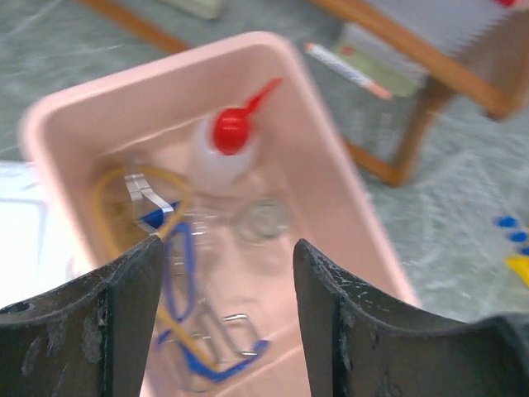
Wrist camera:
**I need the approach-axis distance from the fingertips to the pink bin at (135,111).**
6.4 in.

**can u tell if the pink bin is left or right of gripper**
Left.

